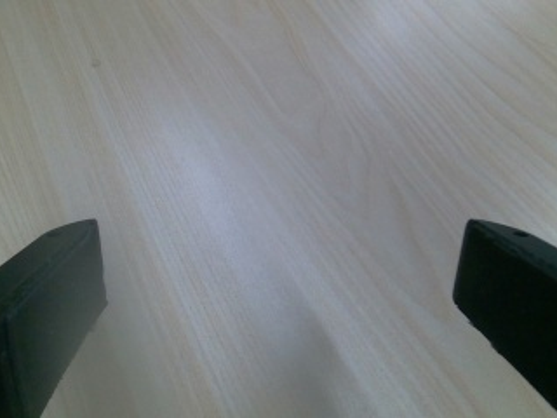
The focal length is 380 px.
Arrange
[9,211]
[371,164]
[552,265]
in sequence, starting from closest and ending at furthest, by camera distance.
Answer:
[552,265] → [9,211] → [371,164]

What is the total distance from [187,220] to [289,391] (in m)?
0.085

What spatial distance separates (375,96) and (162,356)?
0.176 meters

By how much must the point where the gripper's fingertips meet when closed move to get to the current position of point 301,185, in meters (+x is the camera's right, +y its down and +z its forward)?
(0.013, -0.018, 0.078)

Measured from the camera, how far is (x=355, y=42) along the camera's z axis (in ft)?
0.784

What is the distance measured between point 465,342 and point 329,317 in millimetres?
59

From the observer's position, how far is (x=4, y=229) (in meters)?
0.160

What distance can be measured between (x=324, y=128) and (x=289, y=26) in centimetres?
7.9

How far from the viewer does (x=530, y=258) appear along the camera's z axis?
7.8cm

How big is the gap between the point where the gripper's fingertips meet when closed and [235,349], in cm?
6.8

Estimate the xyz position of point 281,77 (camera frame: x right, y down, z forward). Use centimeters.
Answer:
(0.1, -7.6, 21.9)

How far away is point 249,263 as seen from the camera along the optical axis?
170 millimetres

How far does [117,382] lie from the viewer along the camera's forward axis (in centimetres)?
14.3

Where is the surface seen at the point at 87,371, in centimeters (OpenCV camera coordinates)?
(-7.5, 6.4, 14.2)

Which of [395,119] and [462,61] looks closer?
[395,119]

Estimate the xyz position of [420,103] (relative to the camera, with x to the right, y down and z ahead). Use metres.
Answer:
(0.081, -0.060, 0.224)

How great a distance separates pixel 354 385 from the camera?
0.156 metres

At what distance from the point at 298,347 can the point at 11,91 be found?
19.7cm

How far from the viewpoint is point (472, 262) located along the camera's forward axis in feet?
0.305

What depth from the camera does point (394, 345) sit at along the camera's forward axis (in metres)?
0.164

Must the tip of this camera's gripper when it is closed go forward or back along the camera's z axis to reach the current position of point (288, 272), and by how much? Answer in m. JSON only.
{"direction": "forward", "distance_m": 0.058}

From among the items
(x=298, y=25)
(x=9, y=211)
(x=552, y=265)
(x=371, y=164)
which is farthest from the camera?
(x=298, y=25)

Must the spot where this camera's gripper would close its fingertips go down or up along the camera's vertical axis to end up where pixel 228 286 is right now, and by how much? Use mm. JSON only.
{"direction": "down", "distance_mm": 28}

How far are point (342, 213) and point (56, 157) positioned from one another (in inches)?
5.65

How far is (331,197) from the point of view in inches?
7.49

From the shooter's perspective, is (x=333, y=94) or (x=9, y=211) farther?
(x=333, y=94)
